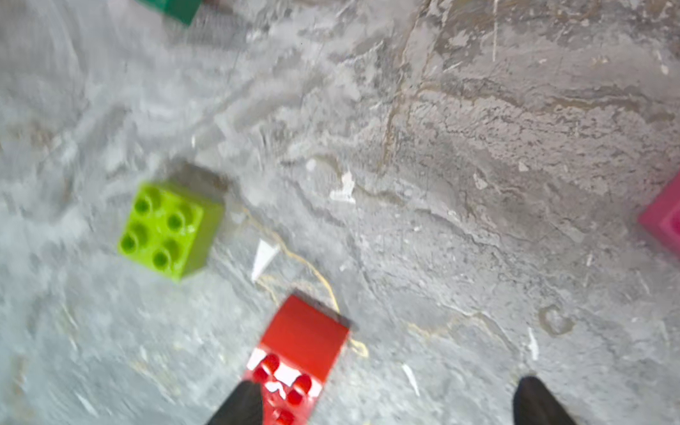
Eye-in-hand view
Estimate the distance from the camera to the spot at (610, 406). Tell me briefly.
Approximately 180 mm.

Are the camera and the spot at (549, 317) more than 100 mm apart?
yep

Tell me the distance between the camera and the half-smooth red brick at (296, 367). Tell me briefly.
186 mm or so.

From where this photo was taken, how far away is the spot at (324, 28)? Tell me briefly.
197 mm or so.

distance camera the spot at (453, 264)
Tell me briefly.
Roughly 191 mm.

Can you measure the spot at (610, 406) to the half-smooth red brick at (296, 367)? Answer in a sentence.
The distance is about 134 mm.

